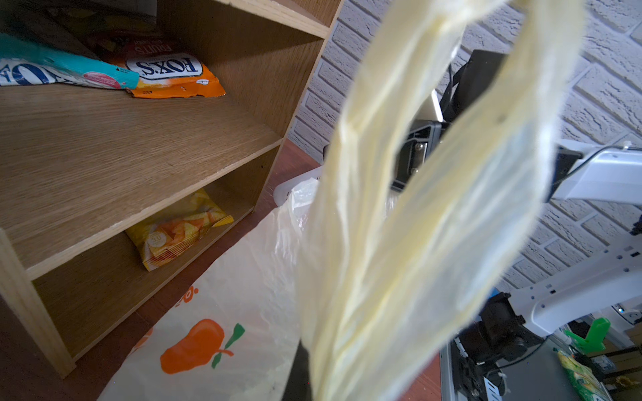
Query: Depth check: which is nearer the camera, the spot at pixel (339, 86) or the spot at pixel (259, 62)?
Result: The spot at pixel (259, 62).
Query: Please report the distance between the lens and the spot at pixel (535, 328). Answer in inches.
Result: 15.3 in.
Query: Which sits in front relative to the camera, the spot at pixel (95, 189) or the spot at pixel (472, 371)?
Result: The spot at pixel (95, 189).
Query: Given 19 in, is the spot at pixel (146, 244) nearer the camera than that?
Result: Yes.
Query: How far from the camera would you say the spot at pixel (138, 236) is in inches?
Result: 11.5 in.
Query: Taking depth into account, what's the distance between the spot at pixel (138, 236) and the spot at pixel (535, 328) in inches?
Result: 25.1 in.
